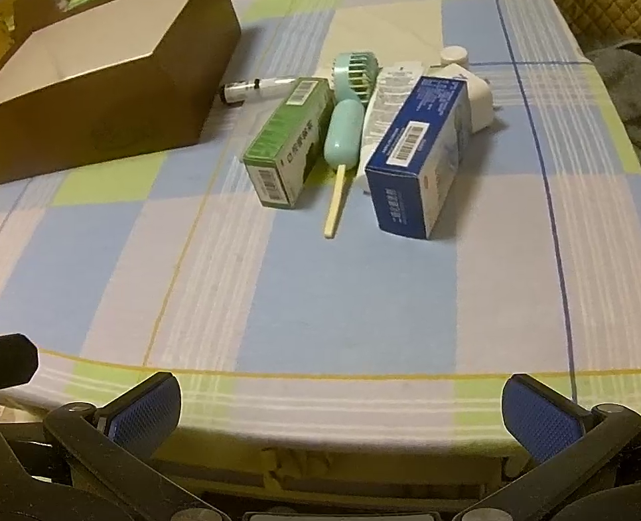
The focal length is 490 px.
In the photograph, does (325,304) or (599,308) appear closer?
(599,308)

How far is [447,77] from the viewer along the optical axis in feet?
1.340

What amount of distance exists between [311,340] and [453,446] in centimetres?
12.1

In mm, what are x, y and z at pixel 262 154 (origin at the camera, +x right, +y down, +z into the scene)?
(-46, -83, 383)

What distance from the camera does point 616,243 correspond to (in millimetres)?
322

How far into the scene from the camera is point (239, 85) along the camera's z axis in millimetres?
528

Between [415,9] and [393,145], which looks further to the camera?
[415,9]

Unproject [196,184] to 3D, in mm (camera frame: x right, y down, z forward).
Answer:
(-122, -74, 473)

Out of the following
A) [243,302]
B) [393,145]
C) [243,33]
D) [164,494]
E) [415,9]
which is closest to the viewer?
[164,494]

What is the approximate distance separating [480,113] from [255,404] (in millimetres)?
301

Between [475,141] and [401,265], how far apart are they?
14.8cm

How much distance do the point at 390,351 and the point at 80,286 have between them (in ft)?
0.959

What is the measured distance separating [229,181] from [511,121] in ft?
0.893

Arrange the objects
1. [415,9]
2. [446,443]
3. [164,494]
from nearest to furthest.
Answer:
1. [164,494]
2. [446,443]
3. [415,9]

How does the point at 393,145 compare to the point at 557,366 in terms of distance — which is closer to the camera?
the point at 557,366

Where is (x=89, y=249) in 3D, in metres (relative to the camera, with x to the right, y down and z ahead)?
(-0.228, -0.011, 0.453)

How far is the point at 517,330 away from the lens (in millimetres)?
305

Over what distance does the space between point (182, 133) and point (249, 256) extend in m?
0.191

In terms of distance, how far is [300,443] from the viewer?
0.299 m

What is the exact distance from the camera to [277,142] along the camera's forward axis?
39.1 centimetres

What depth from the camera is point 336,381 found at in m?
0.316

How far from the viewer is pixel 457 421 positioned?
0.280 meters

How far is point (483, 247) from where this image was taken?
351mm
